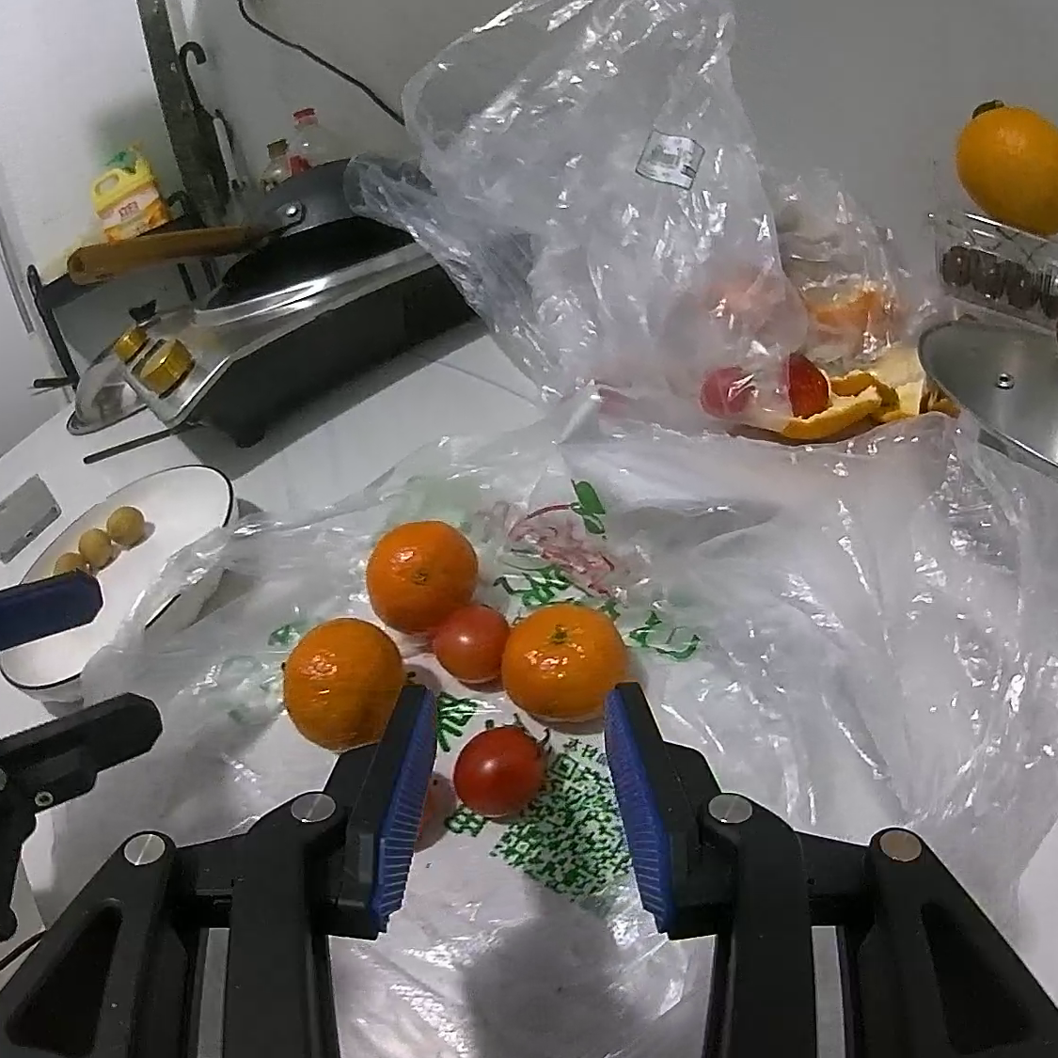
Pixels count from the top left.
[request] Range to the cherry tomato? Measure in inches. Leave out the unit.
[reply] 6.2
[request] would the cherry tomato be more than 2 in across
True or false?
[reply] false
